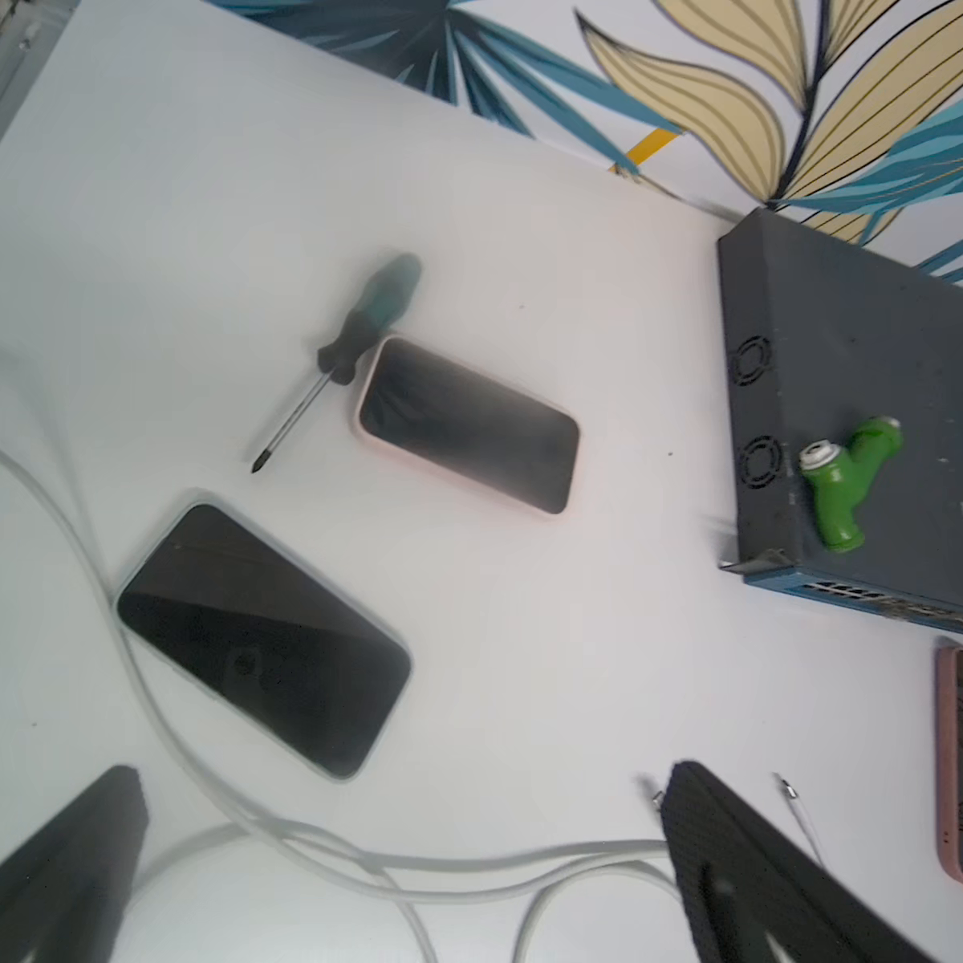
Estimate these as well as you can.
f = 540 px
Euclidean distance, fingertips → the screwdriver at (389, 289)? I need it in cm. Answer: About 29.3 cm
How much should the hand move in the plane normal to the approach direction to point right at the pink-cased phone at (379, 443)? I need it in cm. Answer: Left: 1.4 cm, down: 4.3 cm
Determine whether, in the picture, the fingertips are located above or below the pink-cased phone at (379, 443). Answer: Below
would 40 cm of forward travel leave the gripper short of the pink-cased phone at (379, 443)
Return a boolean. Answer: False
